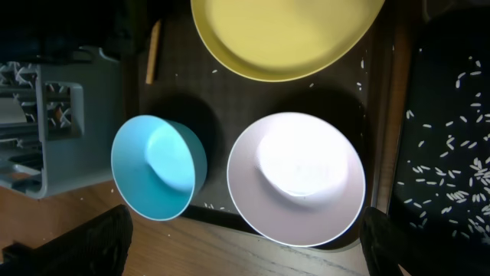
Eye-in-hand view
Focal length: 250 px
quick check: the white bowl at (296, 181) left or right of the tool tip Pretty sure it's right.
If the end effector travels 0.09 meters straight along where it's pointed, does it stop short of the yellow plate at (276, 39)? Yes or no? yes
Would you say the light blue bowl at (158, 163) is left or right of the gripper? Left, judging by the image.
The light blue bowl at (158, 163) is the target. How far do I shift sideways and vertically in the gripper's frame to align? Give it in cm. It's 11.2 centimeters left and 9.6 centimeters down in the gripper's frame.
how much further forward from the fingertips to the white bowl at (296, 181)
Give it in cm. Around 14.2 centimeters forward.
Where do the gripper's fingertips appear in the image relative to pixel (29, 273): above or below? The gripper's fingertips appear above pixel (29, 273) in the image.
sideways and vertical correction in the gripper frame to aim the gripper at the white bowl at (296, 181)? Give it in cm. In the end effector's frame, pointing the fingers straight at the white bowl at (296, 181) calls for a shift of 5.5 centimeters right and 7.7 centimeters down.
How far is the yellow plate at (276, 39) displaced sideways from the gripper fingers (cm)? Should be 3.3 centimeters right.
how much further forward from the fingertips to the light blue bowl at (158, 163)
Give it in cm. About 21.0 centimeters, forward only.
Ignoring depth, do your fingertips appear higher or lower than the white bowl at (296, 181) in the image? The fingertips are lower in the image.
